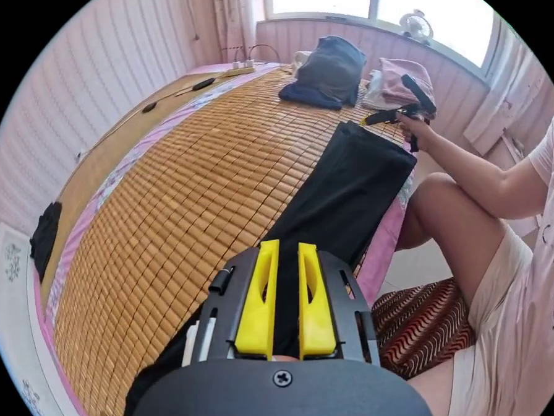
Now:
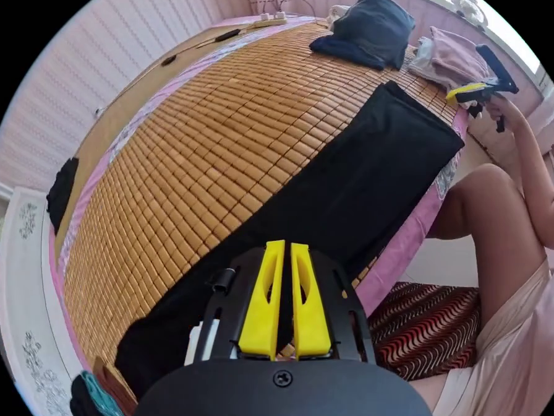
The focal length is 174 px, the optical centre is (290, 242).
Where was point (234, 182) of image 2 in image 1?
[229, 222]
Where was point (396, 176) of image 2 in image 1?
[364, 198]
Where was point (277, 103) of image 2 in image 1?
[257, 149]
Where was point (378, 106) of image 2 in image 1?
[342, 141]
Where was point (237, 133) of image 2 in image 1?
[225, 178]
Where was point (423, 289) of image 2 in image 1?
[409, 293]
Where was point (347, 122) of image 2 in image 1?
[316, 161]
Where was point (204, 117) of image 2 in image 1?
[193, 164]
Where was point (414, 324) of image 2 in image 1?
[409, 323]
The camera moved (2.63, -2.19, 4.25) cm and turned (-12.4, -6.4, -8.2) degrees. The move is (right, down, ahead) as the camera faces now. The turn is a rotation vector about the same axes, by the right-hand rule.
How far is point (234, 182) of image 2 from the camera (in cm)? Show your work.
Match in image 1: (229, 222)
Lens distortion: small
With the camera's turn undone = (229, 222) rotated by (12.4, 6.4, 8.2) degrees = (254, 176)
Shift in x = 254 - 234 = 20 px
Pixels from centre = 254 - 290 = -36 px
Depth = (focal length × move right - pixels from centre × move ahead) / shift = (174 × 2.63 - (-36) × 4.25) / 20 = (457.62 - (-153)) / 20 = 610.62 / 20 = 30.5 cm
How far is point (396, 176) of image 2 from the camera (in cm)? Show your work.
Match in image 1: (364, 198)
Lens distortion: too large to triangulate
Estimated depth ≈ 26.9 cm
